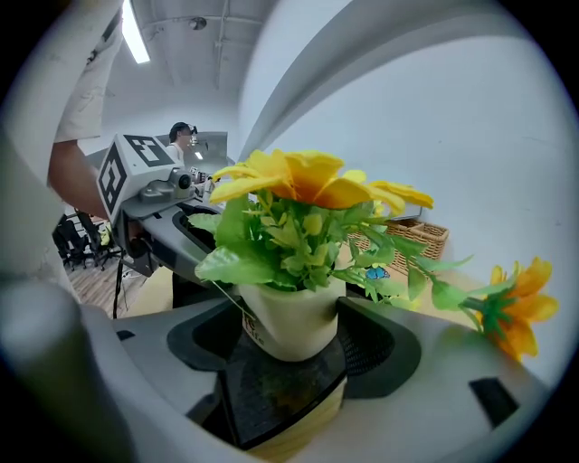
**Question:** Please tell me the depth of the spot at x=389, y=163 as seen from the camera. Answer in metres.
**Answer:** roughly 0.325 m

**Question:** camera distance: the spot at x=196, y=300 less than the spot at x=291, y=267? Return a boolean.
**Answer:** false

**Question:** Depth reading at the spot at x=242, y=150? Answer in metres.
**Answer:** roughly 1.736 m

**Question:** Given 0.03 m, is the spot at x=259, y=300 nearer the camera than that? Return a boolean.
**Answer:** false

